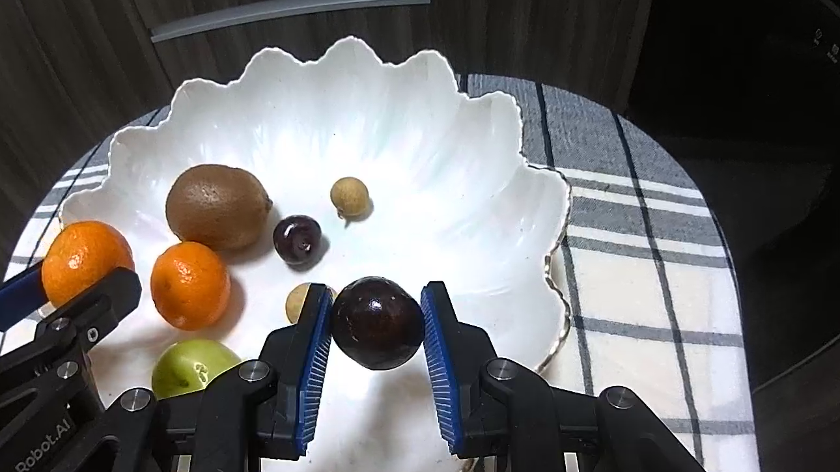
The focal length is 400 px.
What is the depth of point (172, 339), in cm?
20.2
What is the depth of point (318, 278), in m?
0.22
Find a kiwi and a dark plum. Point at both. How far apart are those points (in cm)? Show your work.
Kiwi: pixel (219, 206), depth ≈ 20.7 cm
Dark plum: pixel (374, 321), depth ≈ 10.3 cm
Gap across the image ≈ 8.8 cm
Depth gap = 20.7 - 10.3 = 10.4 cm
Straight-line distance = √(gap across the image² + depth gap²) = √(8.8² + 10.4²) = 13.6 cm
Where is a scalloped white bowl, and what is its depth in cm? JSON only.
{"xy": [465, 215], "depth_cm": 21.6}
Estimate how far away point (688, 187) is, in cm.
22.8
